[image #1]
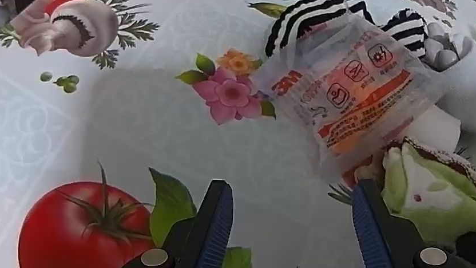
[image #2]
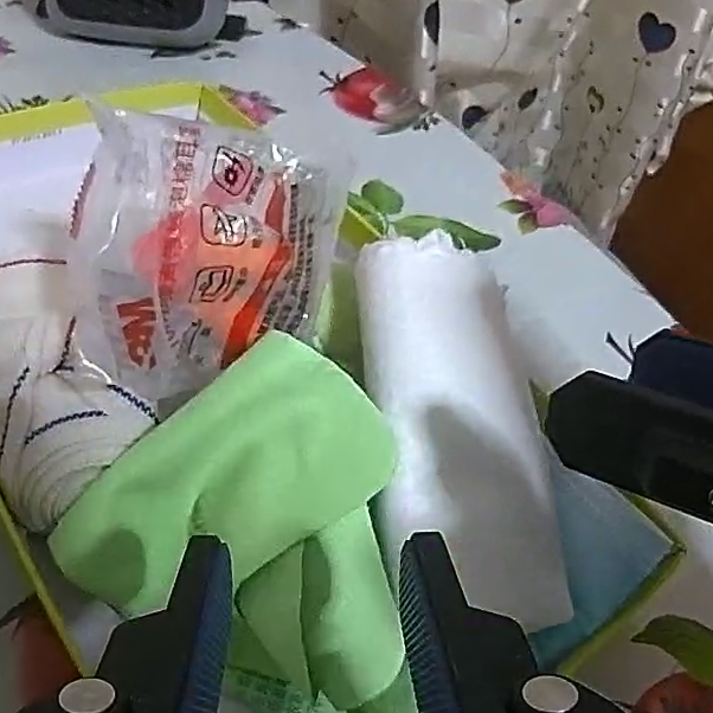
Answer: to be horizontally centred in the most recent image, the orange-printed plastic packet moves right.
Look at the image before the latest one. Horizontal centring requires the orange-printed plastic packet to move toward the left.
